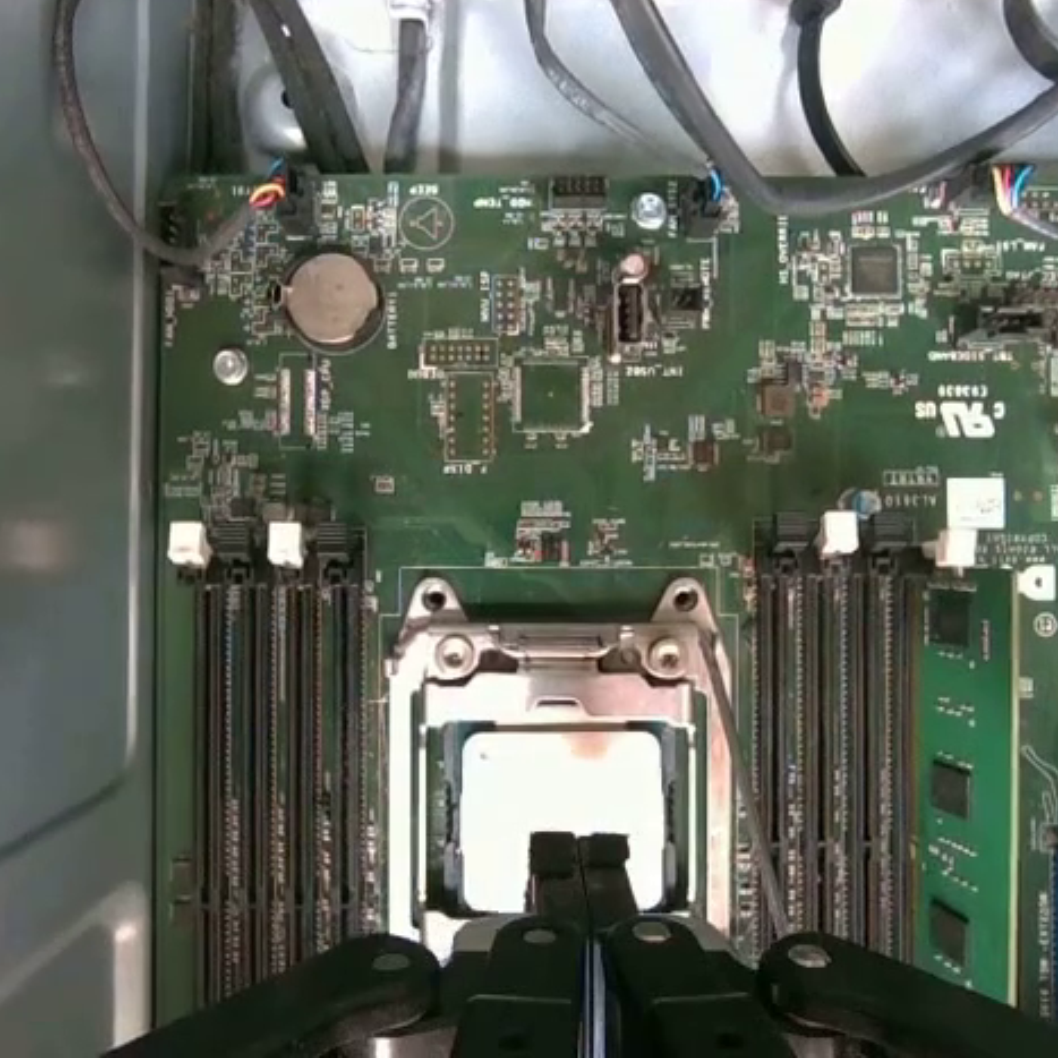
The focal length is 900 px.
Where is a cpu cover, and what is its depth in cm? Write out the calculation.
Pixel: (558, 680)
Endpoints: (388, 765), (735, 765)
Size in the image = 735 − 388 = 347 px
True size ≈ 7.7 cm
Distance from the camera = focal length × true size ÷ size in the image = 900 × 7.7 ÷ 347 = 20.0 cm
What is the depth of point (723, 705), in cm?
18.8
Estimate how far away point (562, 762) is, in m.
0.192
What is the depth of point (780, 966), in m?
0.106
